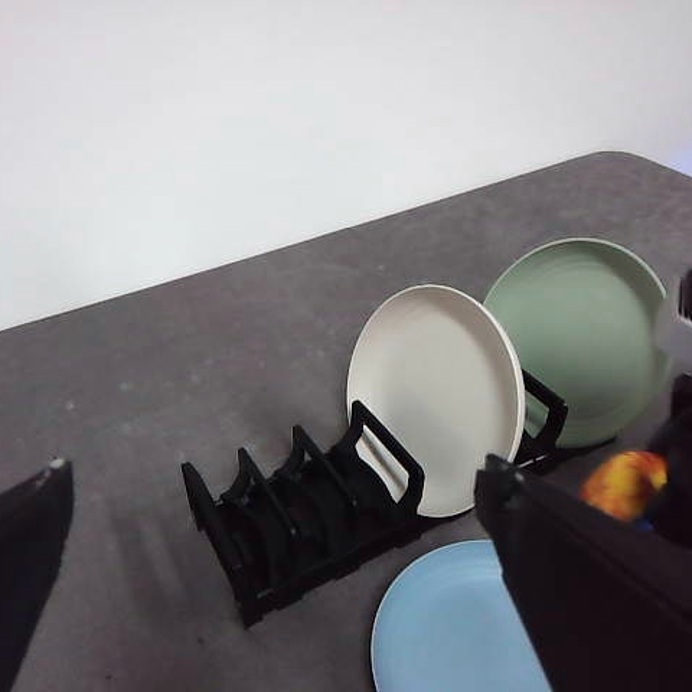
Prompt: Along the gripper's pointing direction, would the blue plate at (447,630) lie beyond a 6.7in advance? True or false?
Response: True.

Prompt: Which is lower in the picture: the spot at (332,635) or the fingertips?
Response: The spot at (332,635).

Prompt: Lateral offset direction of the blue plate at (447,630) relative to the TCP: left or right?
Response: Right.

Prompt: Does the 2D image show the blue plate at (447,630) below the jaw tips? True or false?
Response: True.

